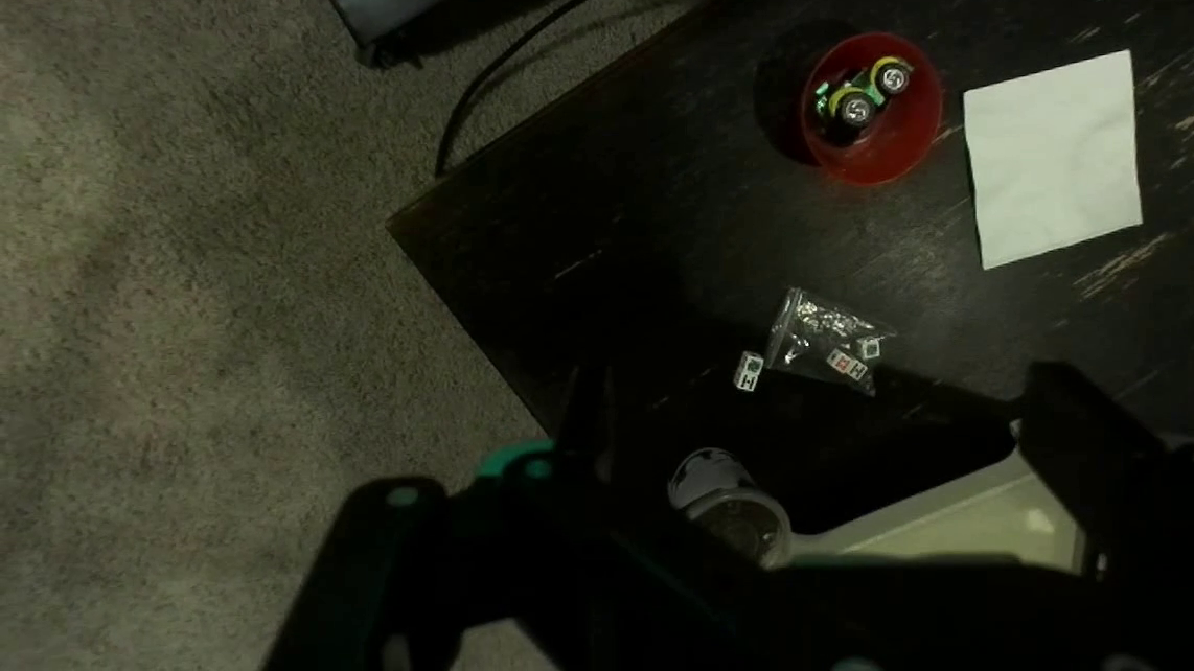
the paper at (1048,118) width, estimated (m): 0.158
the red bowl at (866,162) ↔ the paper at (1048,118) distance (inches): 6.9
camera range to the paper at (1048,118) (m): 0.690
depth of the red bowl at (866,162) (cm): 66.9
